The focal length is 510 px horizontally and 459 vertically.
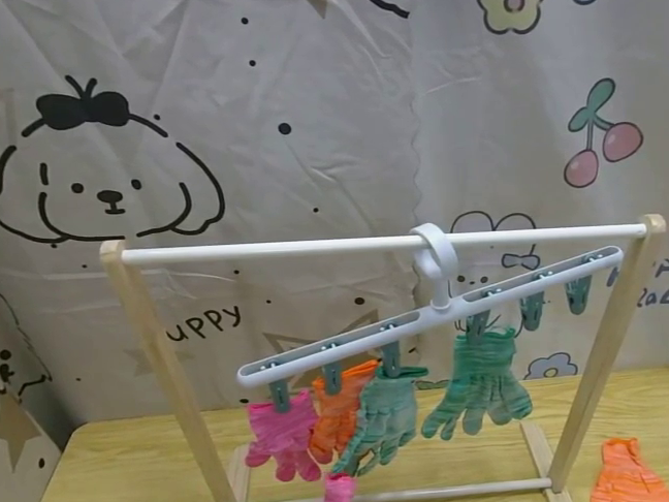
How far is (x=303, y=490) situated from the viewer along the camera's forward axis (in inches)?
26.66

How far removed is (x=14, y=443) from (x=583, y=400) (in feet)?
2.252

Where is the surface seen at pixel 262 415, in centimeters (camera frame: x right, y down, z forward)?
(-6.7, 17.4, 48.9)

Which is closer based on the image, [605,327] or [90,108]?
[605,327]

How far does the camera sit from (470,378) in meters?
0.530

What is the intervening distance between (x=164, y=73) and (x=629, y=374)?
0.841 meters

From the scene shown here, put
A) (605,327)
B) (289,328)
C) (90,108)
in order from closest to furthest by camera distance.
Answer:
(605,327)
(90,108)
(289,328)

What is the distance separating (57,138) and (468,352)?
47.6 centimetres

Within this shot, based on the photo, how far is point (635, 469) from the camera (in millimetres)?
638

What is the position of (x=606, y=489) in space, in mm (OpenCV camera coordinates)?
(363, 355, 621)

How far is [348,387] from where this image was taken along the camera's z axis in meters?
0.497

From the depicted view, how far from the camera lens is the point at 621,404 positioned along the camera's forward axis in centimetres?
76.0

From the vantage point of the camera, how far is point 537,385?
78.2cm

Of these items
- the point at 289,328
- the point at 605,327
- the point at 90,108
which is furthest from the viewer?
the point at 289,328

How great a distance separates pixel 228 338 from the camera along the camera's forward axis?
2.403 ft

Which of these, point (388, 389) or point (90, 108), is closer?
point (388, 389)

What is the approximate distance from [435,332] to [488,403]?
0.209 metres

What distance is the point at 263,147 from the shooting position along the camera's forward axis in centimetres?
58.4

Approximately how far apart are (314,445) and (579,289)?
0.337 metres

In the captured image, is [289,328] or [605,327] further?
[289,328]

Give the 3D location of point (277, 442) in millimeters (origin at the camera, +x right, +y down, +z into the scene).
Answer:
(-57, 212, 510)

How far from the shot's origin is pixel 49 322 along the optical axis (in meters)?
0.721

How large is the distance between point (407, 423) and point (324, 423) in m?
0.097
